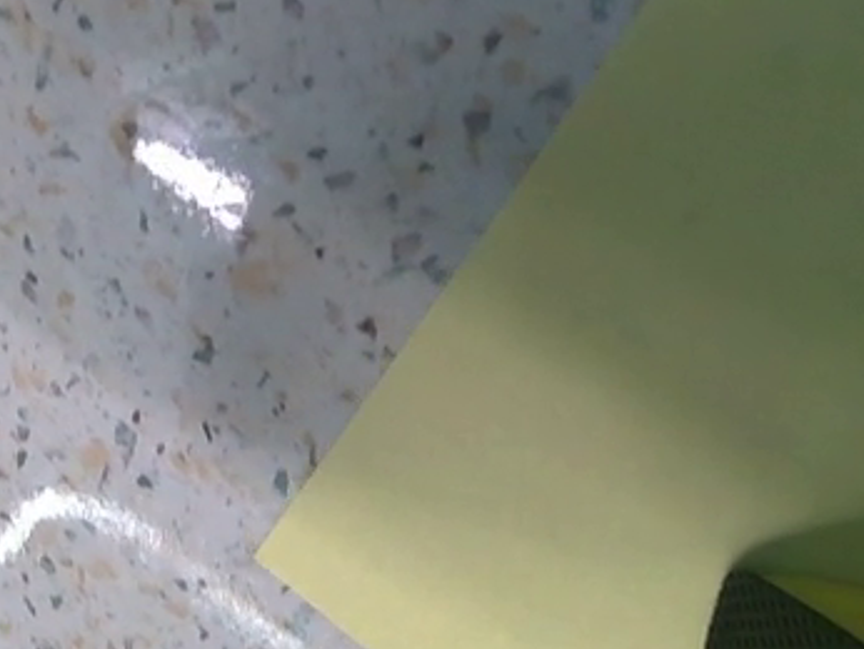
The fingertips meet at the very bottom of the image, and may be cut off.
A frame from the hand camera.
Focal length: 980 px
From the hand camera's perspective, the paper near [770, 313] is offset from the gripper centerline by 3.2 cm up.
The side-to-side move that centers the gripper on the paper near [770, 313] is 3.9 cm to the right.
